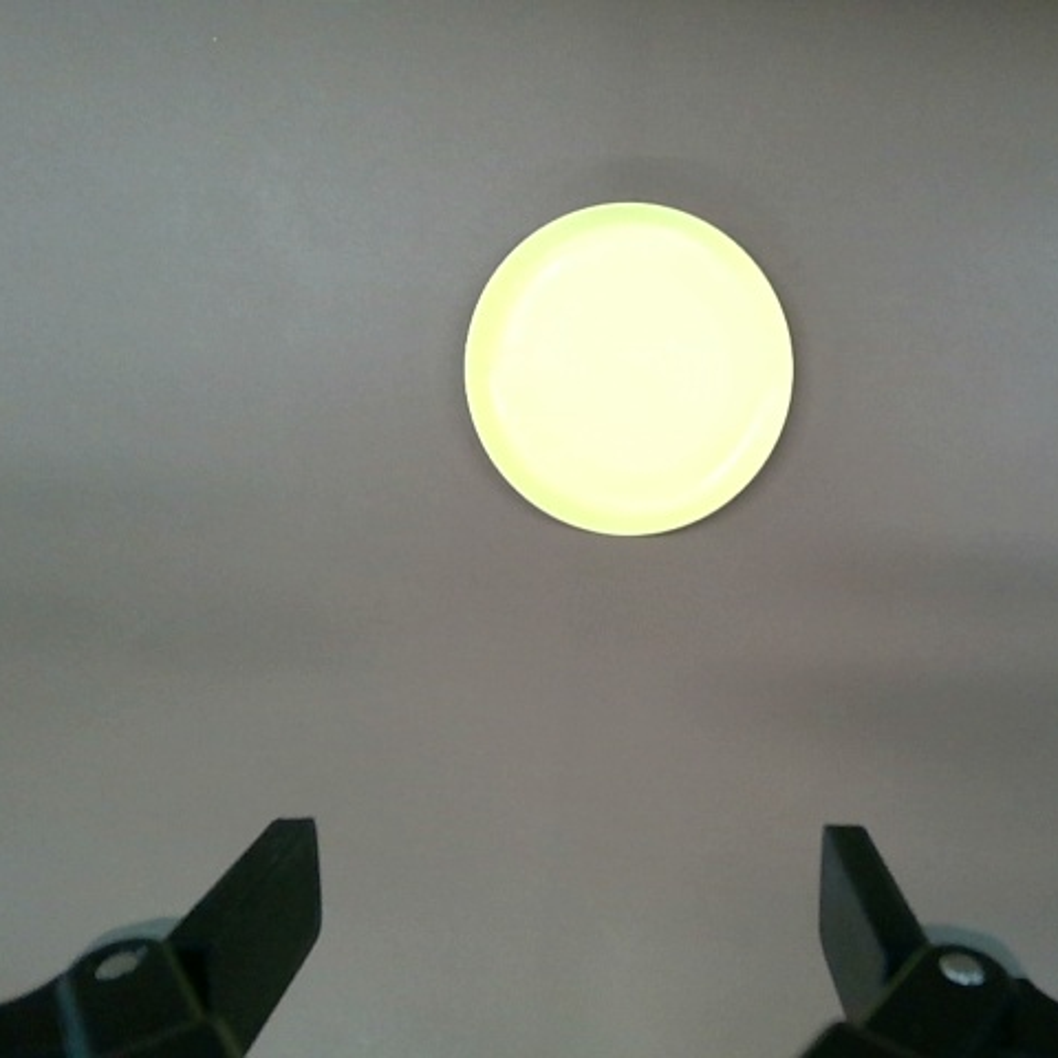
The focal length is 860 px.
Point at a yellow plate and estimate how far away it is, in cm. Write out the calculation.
Position in the image: (627, 353)
Opposite edges: (629, 203), (629, 534)
Apparent size = 534 − 203 = 331 px
Actual size ≈ 18.8 cm
Depth = focal length × actual size ÷ apparent size = 860 × 18.8 ÷ 331 = 48.8 cm
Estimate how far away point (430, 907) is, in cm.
56.8
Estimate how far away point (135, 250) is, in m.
0.501
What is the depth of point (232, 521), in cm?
52.8
